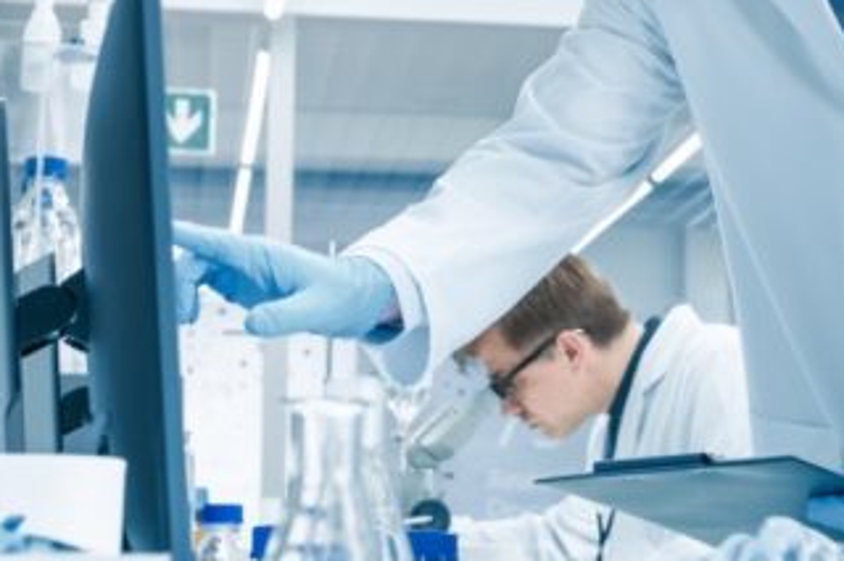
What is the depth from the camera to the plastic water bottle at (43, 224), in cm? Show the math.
Edge pixels: (45, 153), (56, 279)
Physical size across the line of sight ≈ 10.8 cm
Size in the image = √((56 − 45)² + (279 − 153)²) = 126 px
Focal length ≈ 2000 px
Depth = focal length × physical size ÷ size in the image = 2000 × 10.8 ÷ 126 = 171.4 cm
